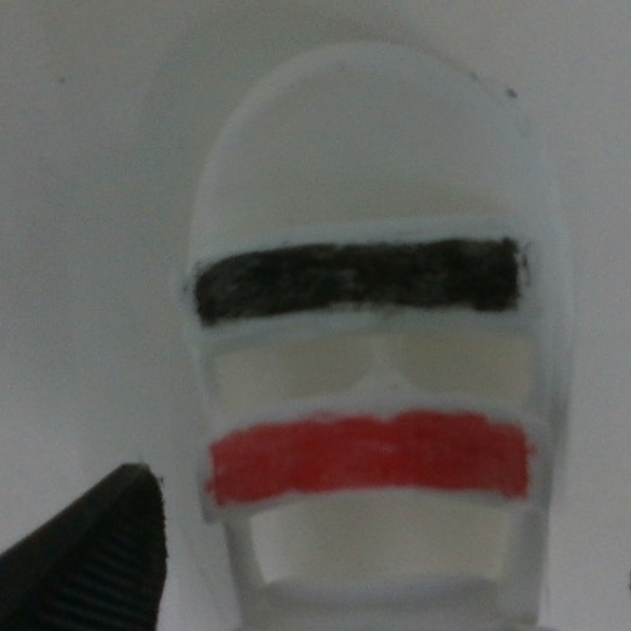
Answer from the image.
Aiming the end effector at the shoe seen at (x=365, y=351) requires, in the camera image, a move up.
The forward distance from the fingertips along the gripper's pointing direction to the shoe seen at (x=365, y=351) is 0.008 m.
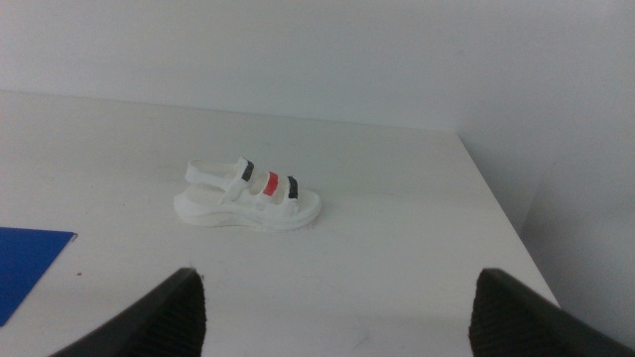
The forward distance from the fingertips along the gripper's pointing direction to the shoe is 0.280 m.
